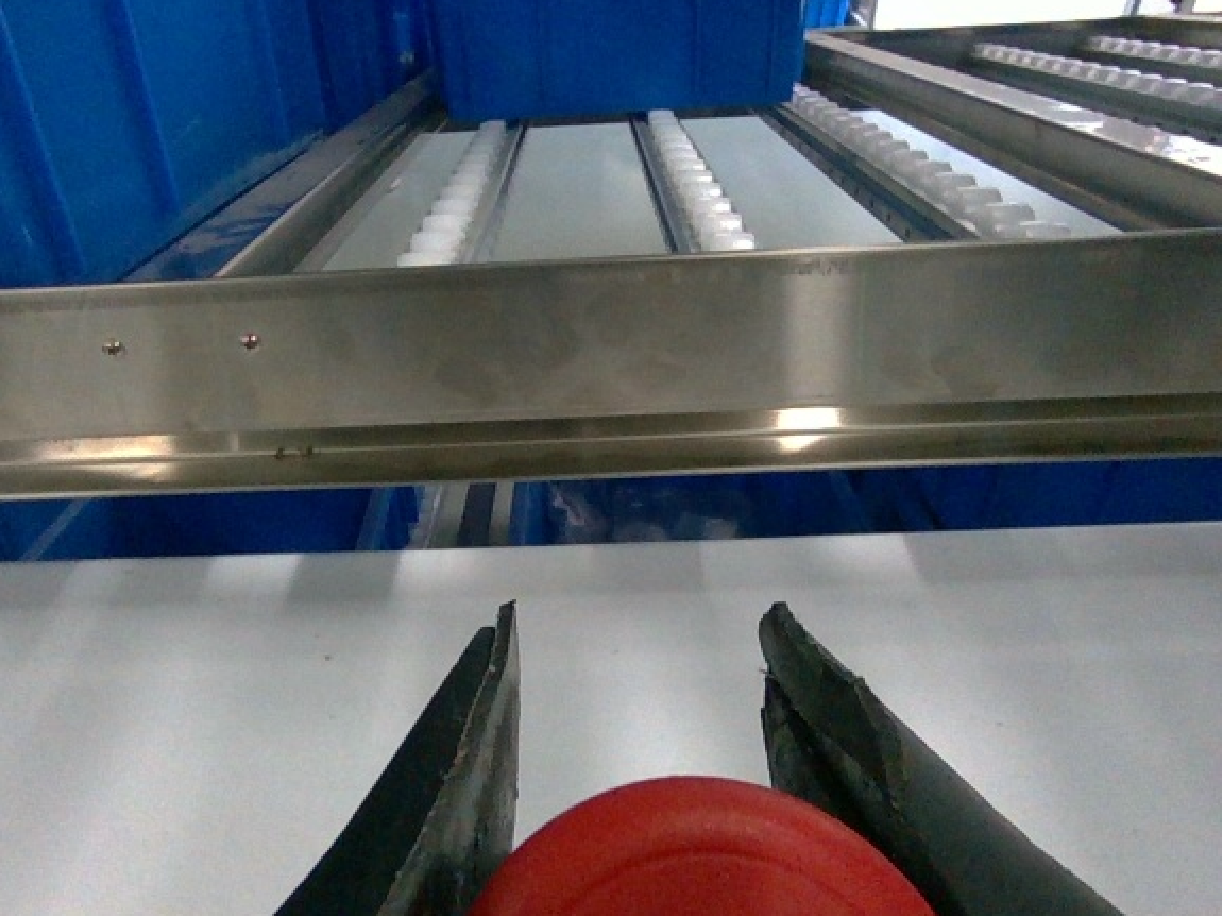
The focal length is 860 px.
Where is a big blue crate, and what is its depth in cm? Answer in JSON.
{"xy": [549, 24], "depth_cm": 73.5}
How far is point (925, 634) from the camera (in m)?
0.398
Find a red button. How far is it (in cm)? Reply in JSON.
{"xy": [672, 868], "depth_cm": 6.0}
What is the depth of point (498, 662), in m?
0.088
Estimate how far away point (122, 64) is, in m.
0.401
